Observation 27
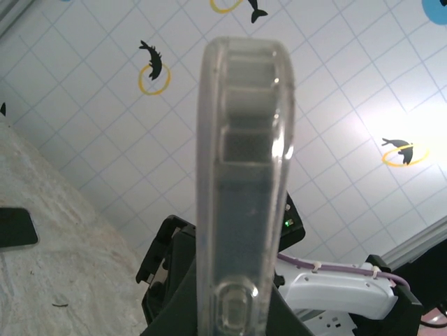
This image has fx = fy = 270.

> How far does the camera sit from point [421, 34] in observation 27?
From where the picture was taken, point [421, 34] in observation 27 is about 60.3 centimetres away.
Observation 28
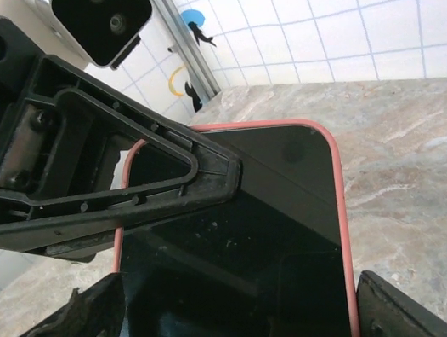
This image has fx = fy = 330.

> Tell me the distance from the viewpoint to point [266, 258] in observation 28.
The camera sees point [266, 258] in observation 28 at a depth of 8.9 centimetres.
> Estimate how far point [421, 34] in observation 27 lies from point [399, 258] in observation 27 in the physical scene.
Between point [399, 258] in observation 27 and point [421, 34] in observation 27, the distance is 56.1 centimetres.
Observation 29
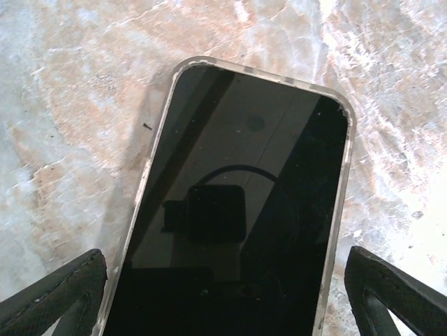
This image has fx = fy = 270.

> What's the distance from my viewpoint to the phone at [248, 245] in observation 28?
The z-distance from the camera to the phone at [248, 245] in observation 28 is 9.1 centimetres.
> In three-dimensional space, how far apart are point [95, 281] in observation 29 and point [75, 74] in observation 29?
Point [95, 281] in observation 29 and point [75, 74] in observation 29 are 8.2 centimetres apart.
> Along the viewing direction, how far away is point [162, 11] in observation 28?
Seen from the camera, point [162, 11] in observation 28 lies at a depth of 70.6 centimetres.
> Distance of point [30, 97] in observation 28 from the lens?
As far as I can tell, point [30, 97] in observation 28 is 10.8 centimetres from the camera.
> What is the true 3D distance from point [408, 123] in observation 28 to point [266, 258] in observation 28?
The 3D distance between point [408, 123] in observation 28 and point [266, 258] in observation 28 comes to 37.8 centimetres.
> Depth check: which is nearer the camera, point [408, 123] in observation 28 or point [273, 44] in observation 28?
In the comparison between point [408, 123] in observation 28 and point [273, 44] in observation 28, the closer to the camera is point [408, 123] in observation 28.
